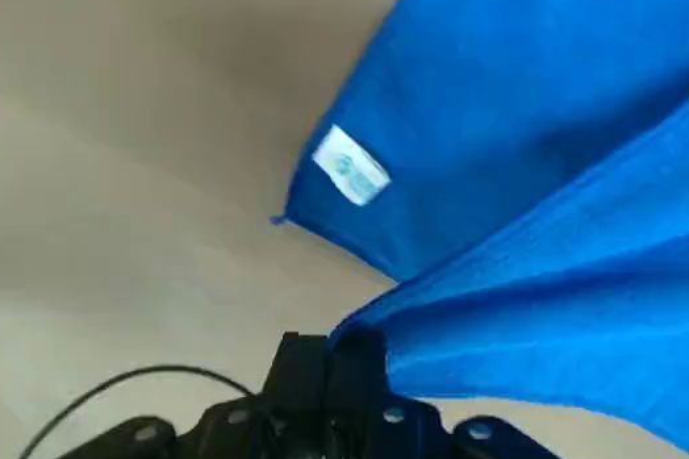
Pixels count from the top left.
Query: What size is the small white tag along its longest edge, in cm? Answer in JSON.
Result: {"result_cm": 3.5}
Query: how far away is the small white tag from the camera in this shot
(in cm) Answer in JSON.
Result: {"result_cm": 23.6}
